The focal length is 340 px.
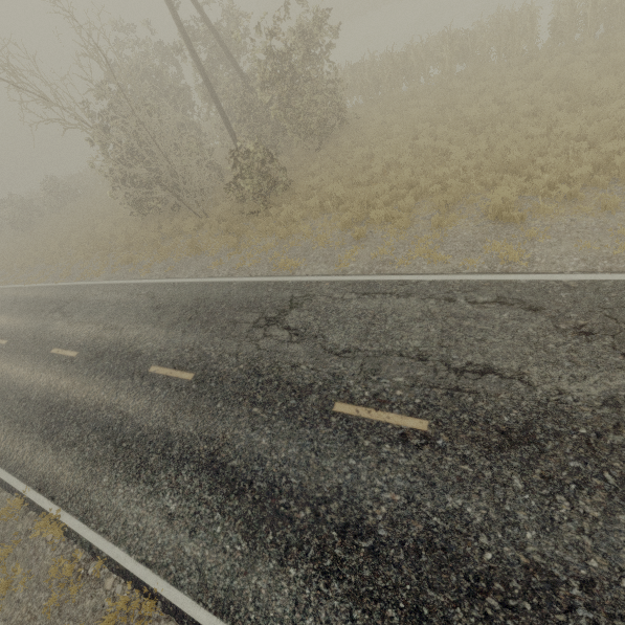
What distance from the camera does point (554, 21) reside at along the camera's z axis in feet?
43.3

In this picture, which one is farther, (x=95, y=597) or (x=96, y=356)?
(x=96, y=356)

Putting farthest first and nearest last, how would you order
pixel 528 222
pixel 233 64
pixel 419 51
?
pixel 419 51 > pixel 233 64 > pixel 528 222

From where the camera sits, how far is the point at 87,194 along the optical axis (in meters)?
28.9

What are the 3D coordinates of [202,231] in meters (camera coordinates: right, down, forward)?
(-4.97, -3.66, 15.17)

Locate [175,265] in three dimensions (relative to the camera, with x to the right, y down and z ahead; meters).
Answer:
(-5.69, -1.97, 13.95)

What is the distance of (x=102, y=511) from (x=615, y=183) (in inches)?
543

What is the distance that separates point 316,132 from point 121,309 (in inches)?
418

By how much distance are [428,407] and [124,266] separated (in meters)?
15.4

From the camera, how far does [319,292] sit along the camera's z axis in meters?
9.06

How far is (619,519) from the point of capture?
4100 mm

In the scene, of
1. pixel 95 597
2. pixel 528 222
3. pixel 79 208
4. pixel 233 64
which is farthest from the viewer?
pixel 79 208

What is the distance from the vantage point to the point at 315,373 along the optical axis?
7.27 m

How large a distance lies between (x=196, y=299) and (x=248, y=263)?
7.16 ft

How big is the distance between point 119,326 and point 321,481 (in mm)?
9499

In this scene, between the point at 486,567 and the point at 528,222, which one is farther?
the point at 528,222

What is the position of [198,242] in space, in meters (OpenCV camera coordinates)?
(-4.61, -2.85, 13.57)

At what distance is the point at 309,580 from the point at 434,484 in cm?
231

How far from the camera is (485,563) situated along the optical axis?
4334 millimetres

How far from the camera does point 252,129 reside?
16.3m

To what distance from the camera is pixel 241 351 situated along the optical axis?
862 centimetres

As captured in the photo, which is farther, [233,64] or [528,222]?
[233,64]

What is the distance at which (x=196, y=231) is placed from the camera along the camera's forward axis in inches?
609
